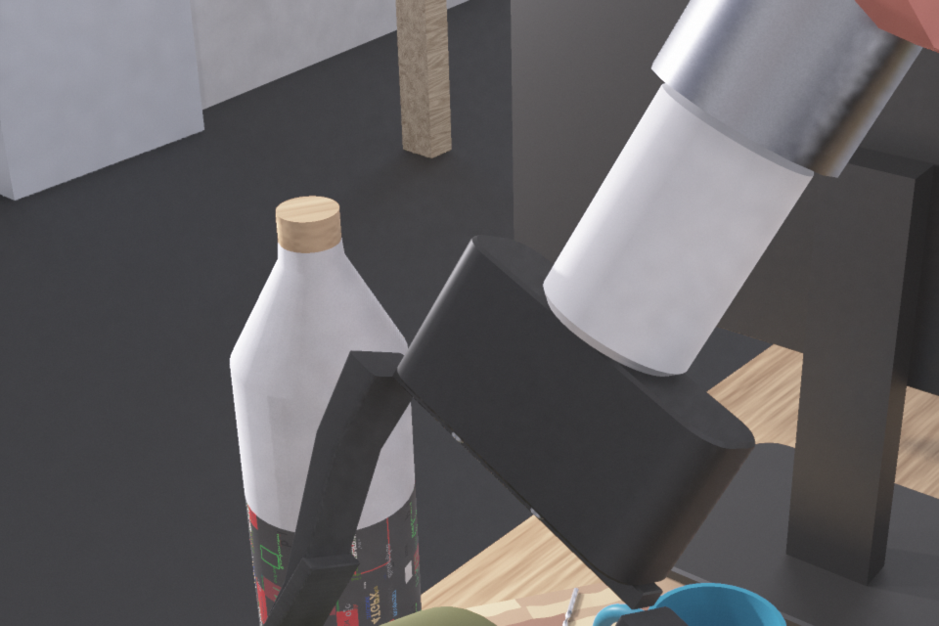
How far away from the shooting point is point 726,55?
373 mm

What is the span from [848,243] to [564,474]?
488 mm

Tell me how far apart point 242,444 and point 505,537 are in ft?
0.97

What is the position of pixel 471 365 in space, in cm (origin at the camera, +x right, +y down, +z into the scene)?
(0.1, 1.5, 43.0)

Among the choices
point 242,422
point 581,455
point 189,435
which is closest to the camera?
point 581,455

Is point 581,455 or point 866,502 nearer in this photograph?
point 581,455

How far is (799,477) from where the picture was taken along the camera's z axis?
37.00 inches

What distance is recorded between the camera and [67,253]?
11.365 feet

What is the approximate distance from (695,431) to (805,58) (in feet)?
0.32

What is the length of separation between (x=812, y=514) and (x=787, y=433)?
17.3 cm

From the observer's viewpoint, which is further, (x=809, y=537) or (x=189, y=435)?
(x=189, y=435)

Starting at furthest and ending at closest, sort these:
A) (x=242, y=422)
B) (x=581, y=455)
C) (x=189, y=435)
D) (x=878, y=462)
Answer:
(x=189, y=435)
(x=878, y=462)
(x=242, y=422)
(x=581, y=455)

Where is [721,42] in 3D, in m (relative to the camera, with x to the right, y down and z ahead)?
(0.062, -0.066, 0.375)

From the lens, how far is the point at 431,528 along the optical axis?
2.50m

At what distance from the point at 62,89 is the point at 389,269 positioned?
1011mm

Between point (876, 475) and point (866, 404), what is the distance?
1.83 inches

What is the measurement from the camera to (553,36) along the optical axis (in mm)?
960

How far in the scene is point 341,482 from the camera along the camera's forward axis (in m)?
0.47

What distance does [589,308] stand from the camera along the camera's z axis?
40.0 centimetres

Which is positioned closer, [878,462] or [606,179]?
[606,179]

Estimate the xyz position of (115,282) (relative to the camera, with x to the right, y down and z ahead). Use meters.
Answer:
(-0.768, -0.067, 3.331)

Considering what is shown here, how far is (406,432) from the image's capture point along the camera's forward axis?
0.77m

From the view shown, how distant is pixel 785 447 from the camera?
107.8 cm
